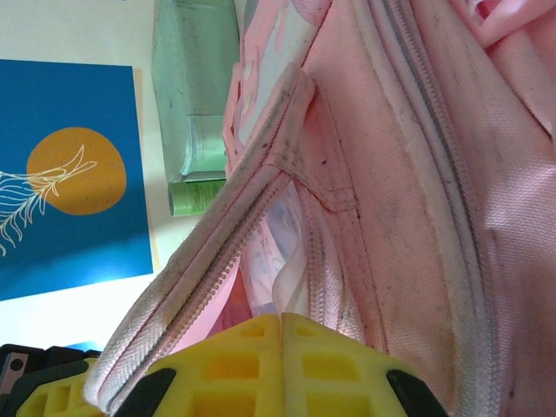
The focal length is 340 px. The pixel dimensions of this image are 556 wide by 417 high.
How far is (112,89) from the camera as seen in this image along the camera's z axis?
61.3 cm

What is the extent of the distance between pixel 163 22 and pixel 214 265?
0.498m

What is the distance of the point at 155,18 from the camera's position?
603 mm

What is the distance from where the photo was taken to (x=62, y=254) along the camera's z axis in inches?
25.08

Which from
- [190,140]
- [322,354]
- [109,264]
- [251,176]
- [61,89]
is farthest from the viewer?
[109,264]

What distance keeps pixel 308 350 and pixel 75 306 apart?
74.0 centimetres

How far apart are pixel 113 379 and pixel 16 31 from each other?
2.174ft

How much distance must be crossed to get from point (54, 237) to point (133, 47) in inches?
14.84

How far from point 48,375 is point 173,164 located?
1.338 feet

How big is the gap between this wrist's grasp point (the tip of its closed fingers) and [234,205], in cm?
3.7

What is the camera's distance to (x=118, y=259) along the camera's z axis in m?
0.684

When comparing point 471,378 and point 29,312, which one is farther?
point 29,312

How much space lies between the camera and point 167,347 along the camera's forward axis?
89 millimetres

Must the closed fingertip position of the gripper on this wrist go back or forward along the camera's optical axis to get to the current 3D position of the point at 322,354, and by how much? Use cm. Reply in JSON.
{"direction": "back", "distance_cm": 2.3}

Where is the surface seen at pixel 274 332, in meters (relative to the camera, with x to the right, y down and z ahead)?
(0.000, 0.028, 0.078)

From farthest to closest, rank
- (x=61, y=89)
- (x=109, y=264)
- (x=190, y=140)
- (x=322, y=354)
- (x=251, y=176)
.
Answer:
(x=109, y=264)
(x=61, y=89)
(x=190, y=140)
(x=251, y=176)
(x=322, y=354)

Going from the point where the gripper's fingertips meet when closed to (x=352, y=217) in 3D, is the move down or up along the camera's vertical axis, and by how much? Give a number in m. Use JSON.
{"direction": "up", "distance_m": 0.031}

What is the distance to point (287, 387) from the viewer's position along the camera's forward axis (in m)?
0.058

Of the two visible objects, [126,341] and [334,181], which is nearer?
[126,341]

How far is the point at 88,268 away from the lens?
66.3cm

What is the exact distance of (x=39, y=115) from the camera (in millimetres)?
574

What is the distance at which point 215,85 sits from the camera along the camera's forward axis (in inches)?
17.39

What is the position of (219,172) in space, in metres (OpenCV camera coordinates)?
(-0.086, -0.054, 0.514)

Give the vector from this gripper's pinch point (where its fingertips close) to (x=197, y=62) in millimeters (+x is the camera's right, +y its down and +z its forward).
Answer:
(-103, -224, 347)

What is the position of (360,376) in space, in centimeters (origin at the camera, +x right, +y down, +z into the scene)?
(1.6, 3.1, 6.3)

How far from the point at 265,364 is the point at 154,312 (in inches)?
1.42
